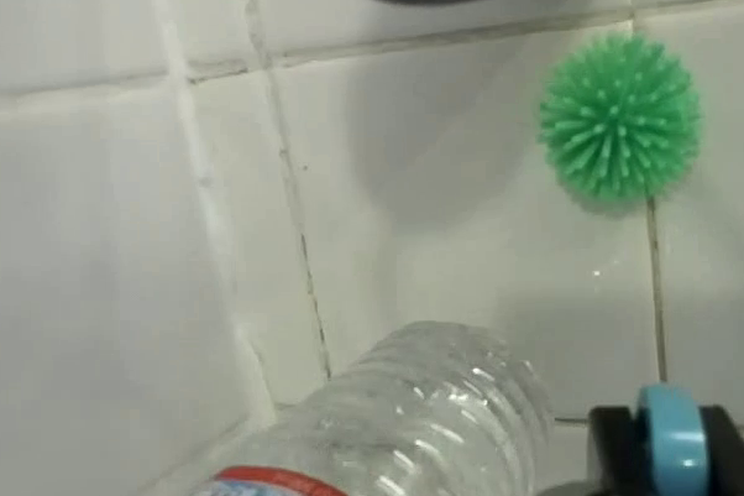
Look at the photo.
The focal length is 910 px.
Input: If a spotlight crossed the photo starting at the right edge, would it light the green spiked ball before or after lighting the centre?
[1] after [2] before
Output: 2
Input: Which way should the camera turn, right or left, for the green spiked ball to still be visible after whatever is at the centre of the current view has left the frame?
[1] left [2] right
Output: 2
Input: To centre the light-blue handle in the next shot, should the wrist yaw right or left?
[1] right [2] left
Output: 1
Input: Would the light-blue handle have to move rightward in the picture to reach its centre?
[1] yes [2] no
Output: 2
